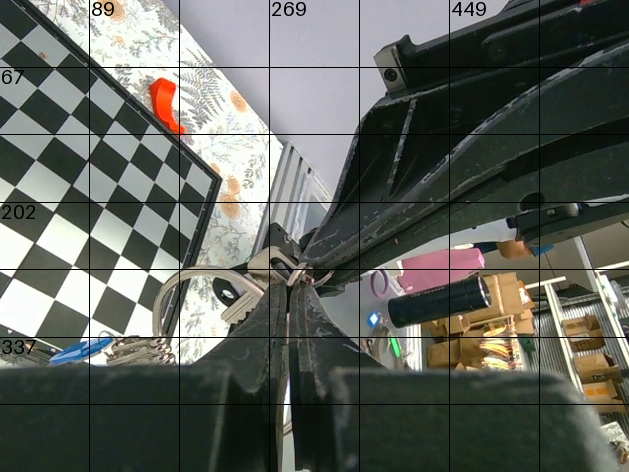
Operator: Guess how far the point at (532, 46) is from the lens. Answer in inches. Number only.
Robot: 5.6
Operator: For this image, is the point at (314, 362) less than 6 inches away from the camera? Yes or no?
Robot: yes
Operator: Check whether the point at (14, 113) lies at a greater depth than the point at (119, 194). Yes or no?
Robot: no
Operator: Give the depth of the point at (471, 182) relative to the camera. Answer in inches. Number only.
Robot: 5.6
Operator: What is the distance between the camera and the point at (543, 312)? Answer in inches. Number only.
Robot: 160.0
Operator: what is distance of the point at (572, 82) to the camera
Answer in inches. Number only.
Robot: 4.9
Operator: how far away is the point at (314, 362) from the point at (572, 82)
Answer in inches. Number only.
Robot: 4.4
